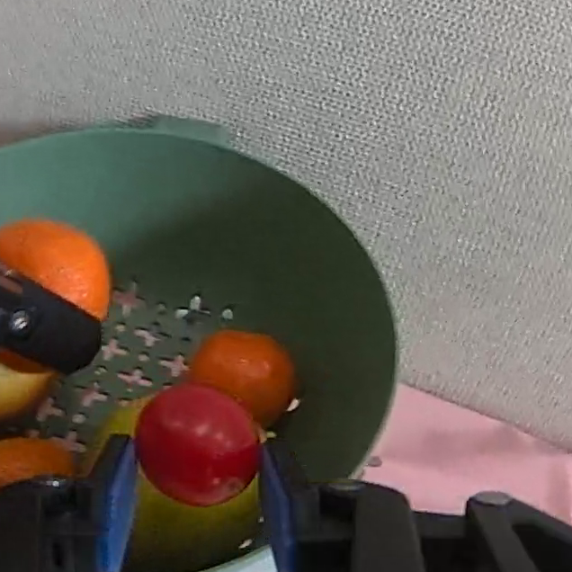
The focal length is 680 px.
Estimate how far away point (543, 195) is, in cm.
25.3
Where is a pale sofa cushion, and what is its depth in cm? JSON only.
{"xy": [557, 47], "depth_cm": 22.9}
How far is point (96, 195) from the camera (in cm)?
29.1
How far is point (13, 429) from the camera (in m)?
0.251
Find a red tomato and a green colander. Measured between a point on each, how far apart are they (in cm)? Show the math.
Red tomato: pixel (197, 444), depth ~ 14.0 cm
Green colander: pixel (211, 242), depth ~ 29.4 cm
Gap across the image ~ 5.5 cm
Depth gap = 29.4 - 14.0 = 15.4 cm
Distance = sqrt(gap across the image**2 + depth gap**2) = sqrt(5.5**2 + 15.4**2) = 16.4 cm
